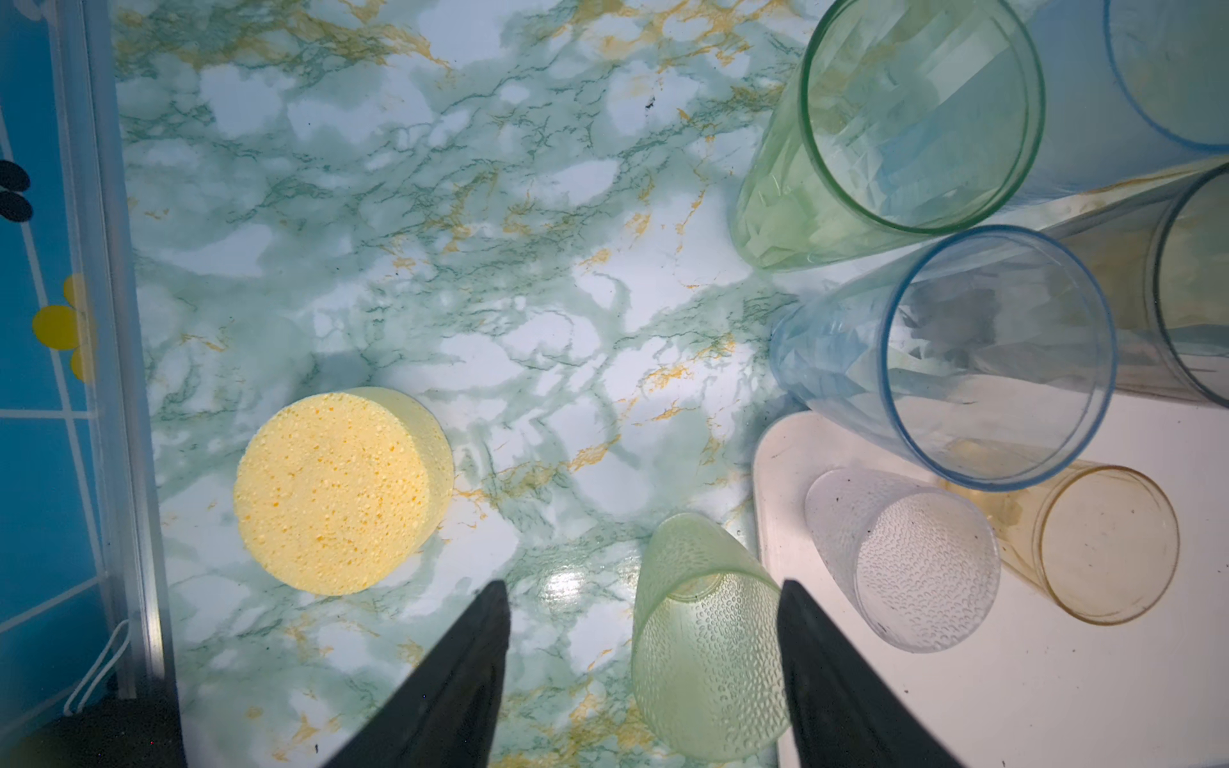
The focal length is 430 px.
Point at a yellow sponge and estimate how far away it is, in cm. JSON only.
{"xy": [343, 486], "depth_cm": 23.3}
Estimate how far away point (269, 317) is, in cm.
26.3
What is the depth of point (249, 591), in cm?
26.4
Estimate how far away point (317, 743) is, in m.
0.267
